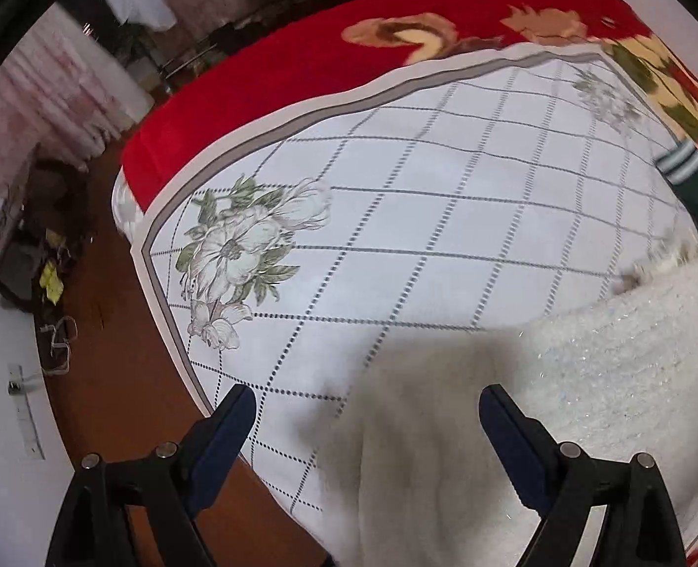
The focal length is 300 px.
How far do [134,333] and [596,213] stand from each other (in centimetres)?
132.3

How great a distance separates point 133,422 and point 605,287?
1.360 m

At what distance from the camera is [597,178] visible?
0.239 meters

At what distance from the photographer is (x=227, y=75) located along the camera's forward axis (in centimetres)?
33.4

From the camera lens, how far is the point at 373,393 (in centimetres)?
20.7

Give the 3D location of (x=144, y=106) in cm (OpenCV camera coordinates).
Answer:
(-108.1, -94.3, 110.5)

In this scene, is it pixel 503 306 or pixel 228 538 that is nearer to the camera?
pixel 503 306

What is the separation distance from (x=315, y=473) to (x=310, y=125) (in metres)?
0.335

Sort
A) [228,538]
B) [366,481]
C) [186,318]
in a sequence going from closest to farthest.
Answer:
[366,481] → [186,318] → [228,538]

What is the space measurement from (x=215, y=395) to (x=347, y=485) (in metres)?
0.144

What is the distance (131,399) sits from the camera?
87.3 cm

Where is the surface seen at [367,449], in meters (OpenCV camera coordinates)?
(0.012, 0.120, 0.194)

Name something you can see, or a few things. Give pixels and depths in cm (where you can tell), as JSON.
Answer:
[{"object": "white checked bed sheet", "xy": [412, 189], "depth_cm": 25.6}, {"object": "red flowered blanket", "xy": [265, 76], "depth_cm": 32.2}, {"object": "fuzzy white knit garment", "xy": [609, 360]}]

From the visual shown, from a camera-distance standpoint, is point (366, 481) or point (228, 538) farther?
point (228, 538)

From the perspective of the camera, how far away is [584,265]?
215 mm

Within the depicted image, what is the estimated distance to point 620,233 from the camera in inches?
8.61

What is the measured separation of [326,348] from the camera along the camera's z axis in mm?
229

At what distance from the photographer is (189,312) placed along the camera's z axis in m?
0.271
